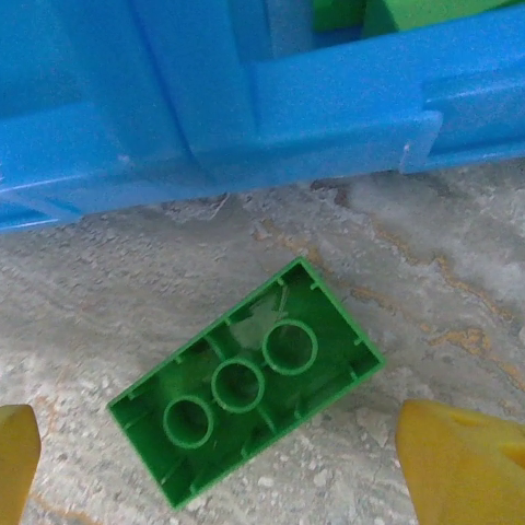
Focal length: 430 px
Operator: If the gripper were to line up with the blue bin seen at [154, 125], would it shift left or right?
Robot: Left
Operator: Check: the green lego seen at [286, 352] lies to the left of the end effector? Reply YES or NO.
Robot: NO
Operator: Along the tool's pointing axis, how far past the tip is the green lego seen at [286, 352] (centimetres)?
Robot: 1.9 centimetres
